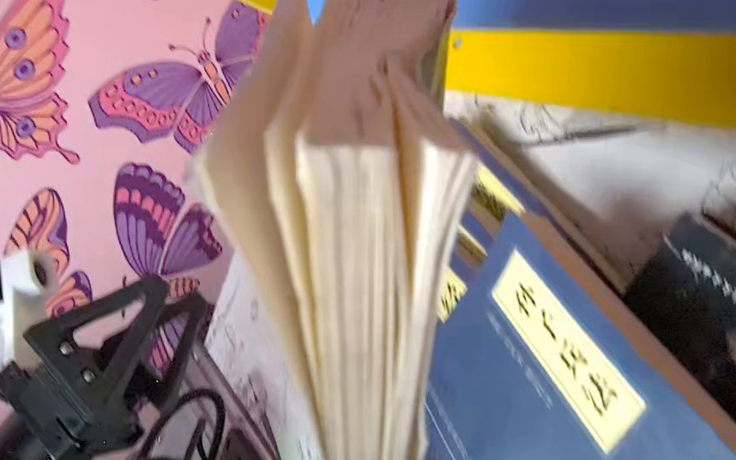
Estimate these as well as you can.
Check which of the spot at pixel (98,402) and the spot at pixel (238,330) is farther from the camera.
Answer:
spot at pixel (238,330)
The spot at pixel (471,444) is how far from the spot at pixel (177,132) (millimetres)? No need to be exact. Leave out the unit.
Answer:
559
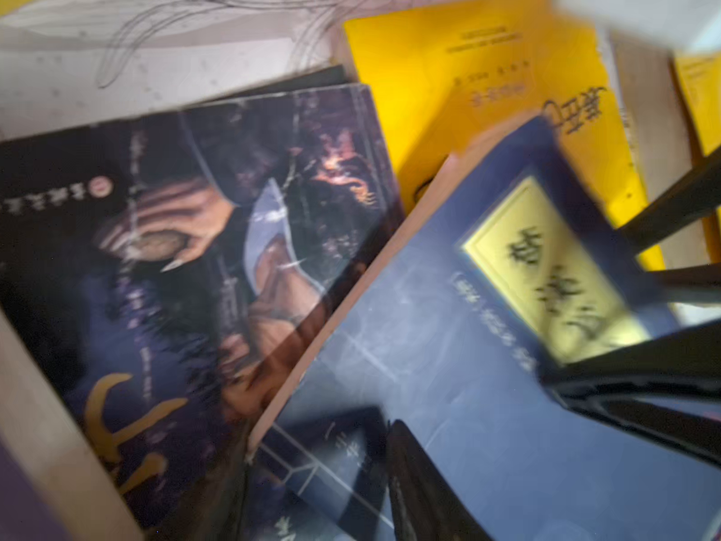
Check which of the spot at pixel (255,303) and the spot at pixel (493,21) is farther from the camera.
Answer:
spot at pixel (493,21)
The spot at pixel (321,118) is how far from the spot at pixel (282,391) (millimetres)? No need to be exact. Leave out the unit.
Answer:
85
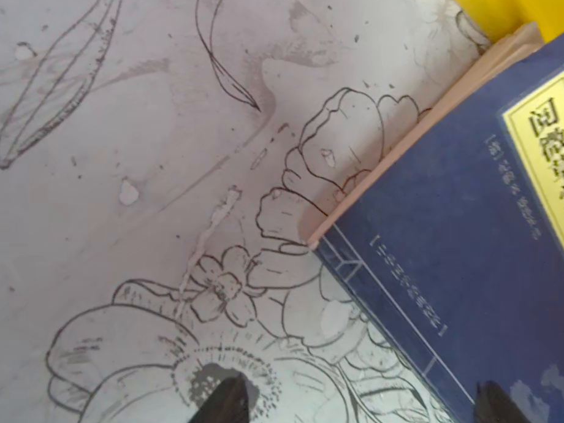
The spot at pixel (108,221) is how far from the spot at pixel (110,302) (millimetres)? No need to be exact. Leave out the unit.
Answer:
22
